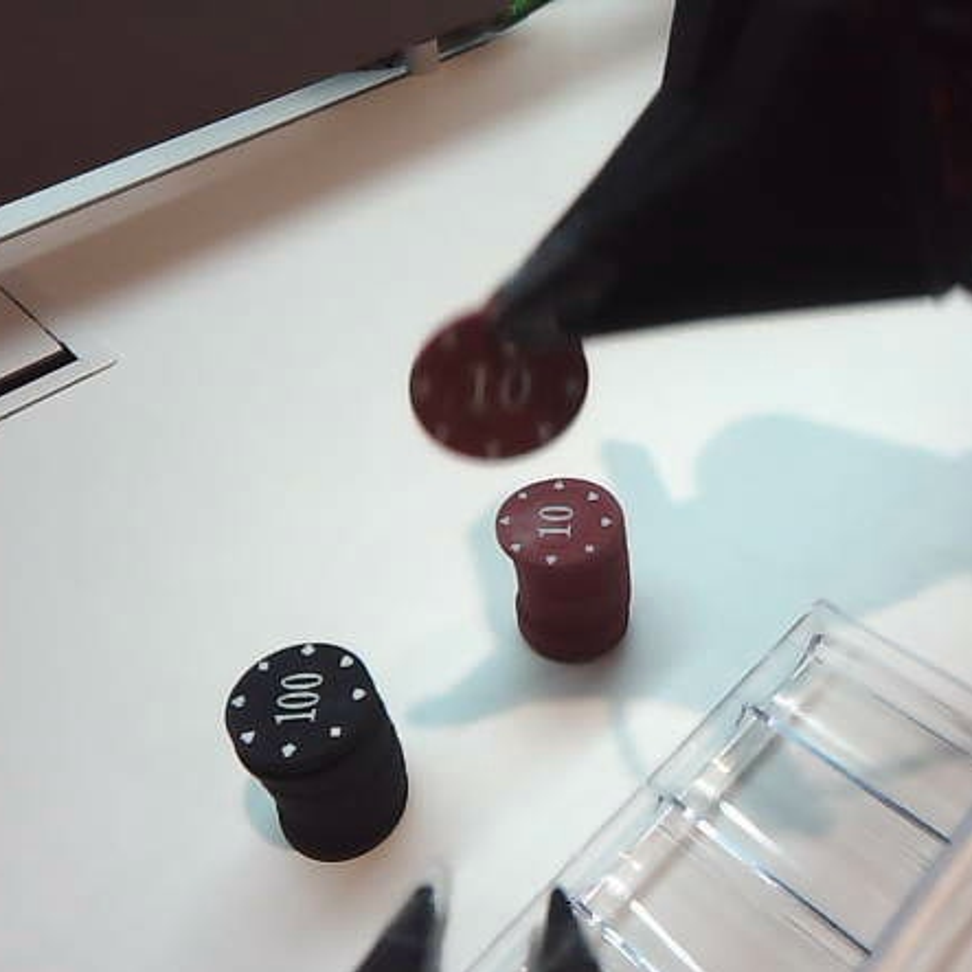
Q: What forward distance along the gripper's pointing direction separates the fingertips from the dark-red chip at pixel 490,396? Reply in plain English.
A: For the fingertips to be even with the dark-red chip at pixel 490,396, the arm must advance 13.3 cm.
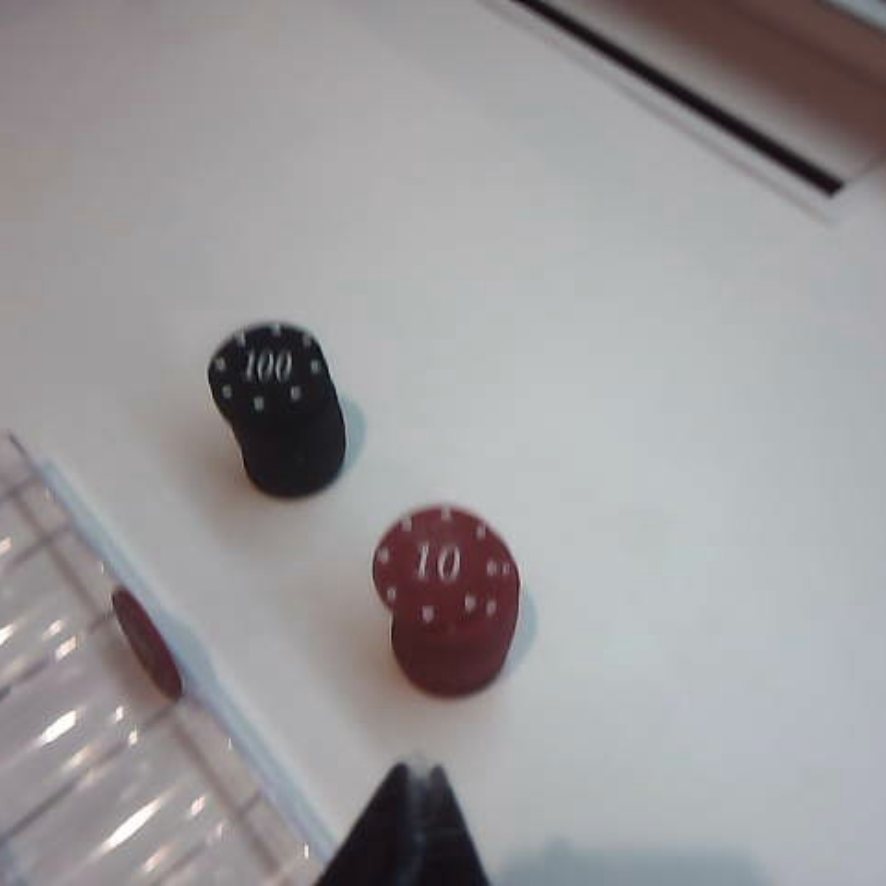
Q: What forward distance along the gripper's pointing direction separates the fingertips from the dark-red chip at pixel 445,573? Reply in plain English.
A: For the fingertips to be even with the dark-red chip at pixel 445,573, the arm must advance 12.5 cm.
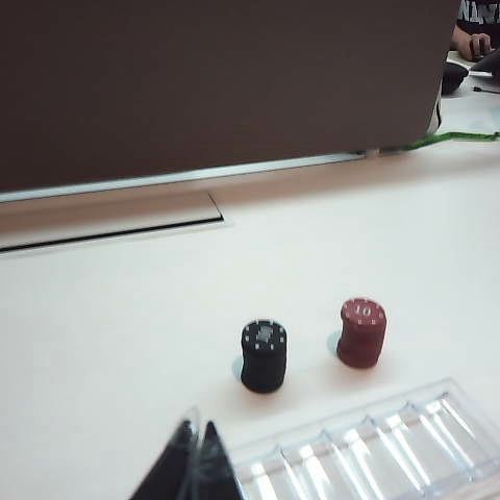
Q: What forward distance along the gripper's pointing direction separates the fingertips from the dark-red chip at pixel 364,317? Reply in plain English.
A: For the fingertips to be even with the dark-red chip at pixel 364,317, the arm must advance 27.9 cm.
